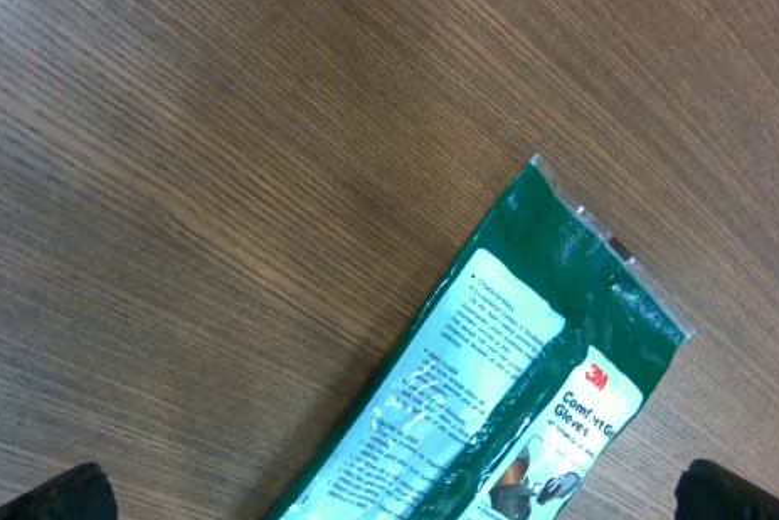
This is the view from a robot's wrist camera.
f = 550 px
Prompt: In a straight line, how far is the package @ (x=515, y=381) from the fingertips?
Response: About 14.8 cm

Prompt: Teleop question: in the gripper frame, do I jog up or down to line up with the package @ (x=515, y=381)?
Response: Down

